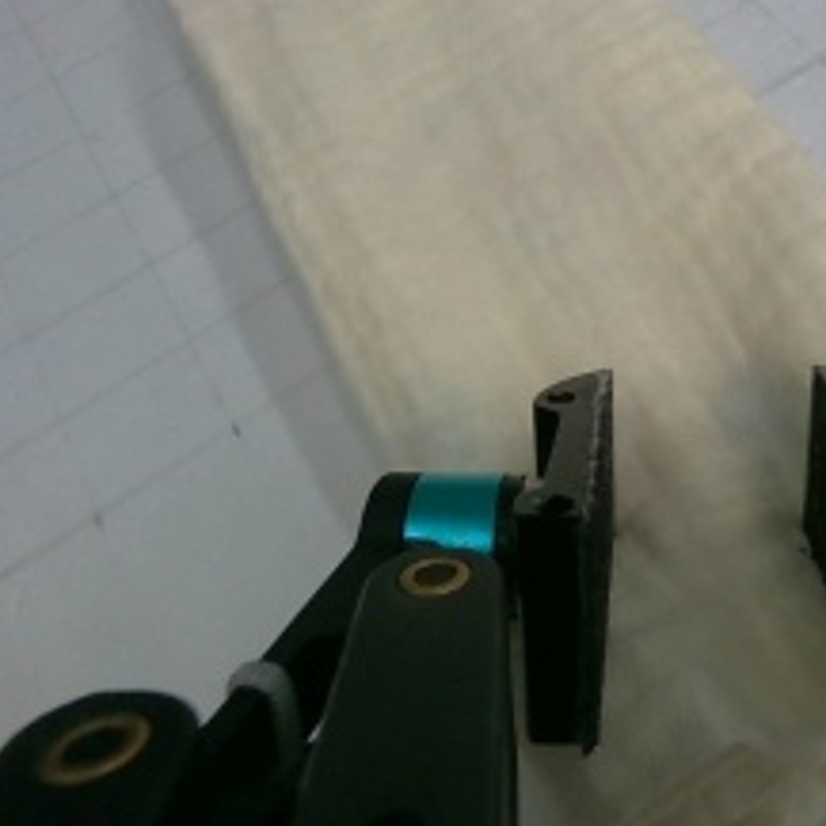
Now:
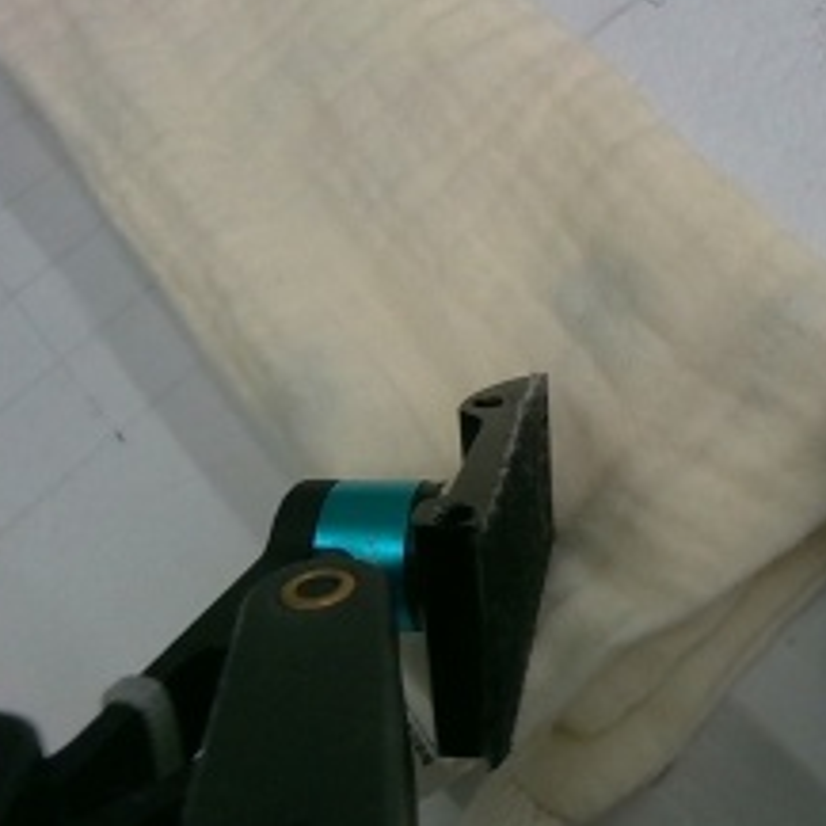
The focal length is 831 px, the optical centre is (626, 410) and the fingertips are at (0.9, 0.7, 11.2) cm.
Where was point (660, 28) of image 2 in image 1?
out of view
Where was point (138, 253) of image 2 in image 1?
[291, 253]
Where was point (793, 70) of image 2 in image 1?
out of view
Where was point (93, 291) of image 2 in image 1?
[231, 272]
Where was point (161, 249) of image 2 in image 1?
[318, 260]
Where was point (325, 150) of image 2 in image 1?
[494, 188]
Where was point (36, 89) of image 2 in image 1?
[215, 68]
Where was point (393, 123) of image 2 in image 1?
[571, 181]
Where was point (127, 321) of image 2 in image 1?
[261, 311]
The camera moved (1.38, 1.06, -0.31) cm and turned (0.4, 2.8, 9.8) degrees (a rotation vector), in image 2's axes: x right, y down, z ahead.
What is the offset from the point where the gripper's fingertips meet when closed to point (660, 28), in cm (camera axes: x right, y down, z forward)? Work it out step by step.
Match in image 1: out of view, so can't triangulate
Depth ≈ 14.9 cm
Right of the camera = (x - centre x) × depth / focal length = (660 - 626) × 14.9 / 831 = 0.6 cm
Down from the camera = (y - centre y) × depth / focal length = (28 - 410) × 14.9 / 831 = -6.8 cm
From the fingertips = (right, down, depth) - fingertips = (0.6, -6.8, 14.9) - (0.9, 0.7, 11.2) = (-0.3, -7.5, 3.7) cm
Between the fingers? no
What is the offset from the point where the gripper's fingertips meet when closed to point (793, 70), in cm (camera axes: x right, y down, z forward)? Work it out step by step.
Match in image 1: out of view, so can't triangulate
Depth ≈ 14.1 cm
Right of the camera = (x - centre x) × depth / focal length = (793 - 626) × 14.1 / 831 = 2.8 cm
Down from the camera = (y - centre y) × depth / focal length = (70 - 410) × 14.1 / 831 = -5.8 cm
From the fingertips = (right, down, depth) - fingertips = (2.8, -5.8, 14.1) - (0.9, 0.7, 11.2) = (1.9, -6.5, 2.9) cm
Between the fingers? no
